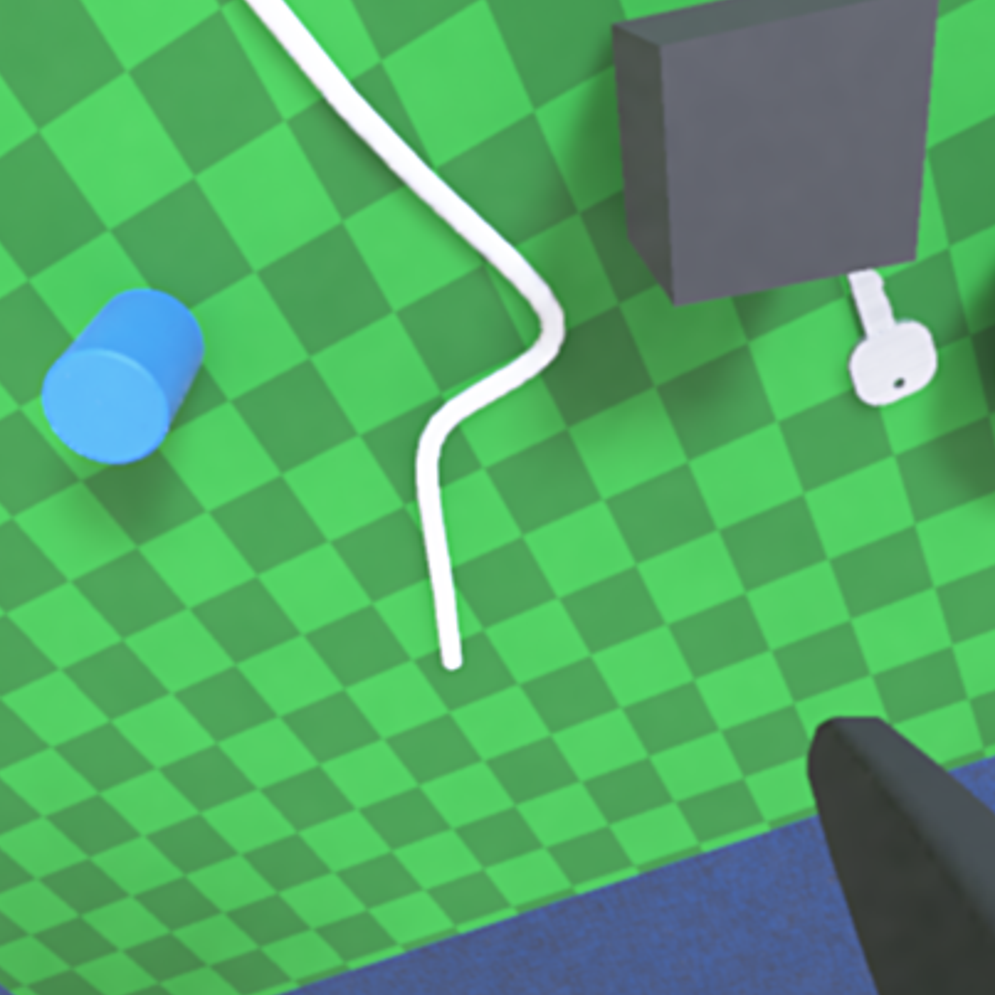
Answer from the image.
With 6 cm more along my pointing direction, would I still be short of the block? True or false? true
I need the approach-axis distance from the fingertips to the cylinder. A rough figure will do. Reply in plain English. To be level with the cylinder, the gripper must still advance 17 cm.
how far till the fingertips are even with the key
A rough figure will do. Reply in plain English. Depth-wise, along the approach, the key lies in front of the fingers by 22 cm.
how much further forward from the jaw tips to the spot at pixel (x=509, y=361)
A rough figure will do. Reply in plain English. The gripper's remaining advance to be level with the spot at pixel (x=509, y=361) is 22 cm.
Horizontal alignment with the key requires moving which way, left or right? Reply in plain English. To grasp the key, the jaws have to slide right.
